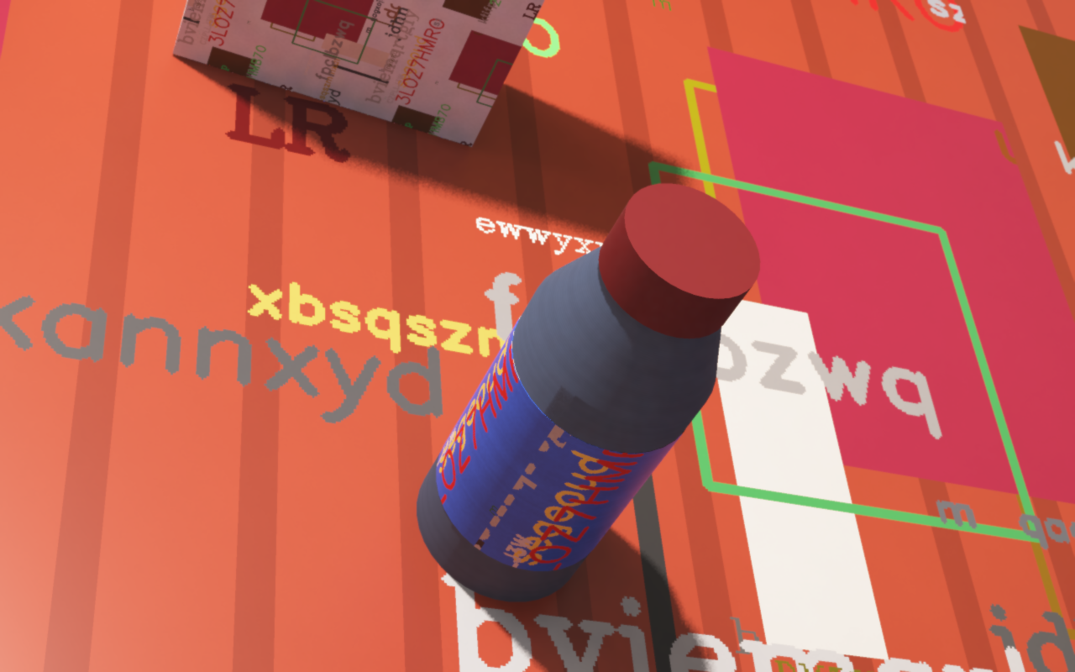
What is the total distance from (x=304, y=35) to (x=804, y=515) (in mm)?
190

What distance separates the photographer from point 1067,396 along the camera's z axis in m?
0.52

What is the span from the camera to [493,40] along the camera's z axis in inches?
18.00

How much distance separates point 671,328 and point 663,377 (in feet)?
0.04

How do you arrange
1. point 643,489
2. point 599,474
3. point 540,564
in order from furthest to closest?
point 643,489, point 540,564, point 599,474

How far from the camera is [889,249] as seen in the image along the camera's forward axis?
53.4 cm

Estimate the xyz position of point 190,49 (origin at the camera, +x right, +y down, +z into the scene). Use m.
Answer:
(-0.097, -0.080, 0.463)

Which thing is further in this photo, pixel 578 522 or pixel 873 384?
pixel 873 384

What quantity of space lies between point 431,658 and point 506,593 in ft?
0.08

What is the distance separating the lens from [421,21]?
453 millimetres

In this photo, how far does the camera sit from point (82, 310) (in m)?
0.40

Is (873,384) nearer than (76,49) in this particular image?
No

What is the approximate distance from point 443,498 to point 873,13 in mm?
319

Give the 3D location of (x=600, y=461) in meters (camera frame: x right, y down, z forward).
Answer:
(0.013, 0.027, 0.351)

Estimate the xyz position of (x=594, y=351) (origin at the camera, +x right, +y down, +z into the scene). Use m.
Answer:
(0.012, 0.003, 0.335)

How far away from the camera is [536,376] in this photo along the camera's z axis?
1.132 ft

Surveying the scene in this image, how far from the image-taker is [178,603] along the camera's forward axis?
0.36 m

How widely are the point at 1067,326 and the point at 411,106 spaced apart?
0.758 feet

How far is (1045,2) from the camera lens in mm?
675

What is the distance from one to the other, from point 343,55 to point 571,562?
0.16 metres

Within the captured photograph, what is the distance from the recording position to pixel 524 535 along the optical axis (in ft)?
1.22

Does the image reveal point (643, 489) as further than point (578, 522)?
Yes

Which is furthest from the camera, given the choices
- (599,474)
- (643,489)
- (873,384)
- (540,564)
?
(873,384)
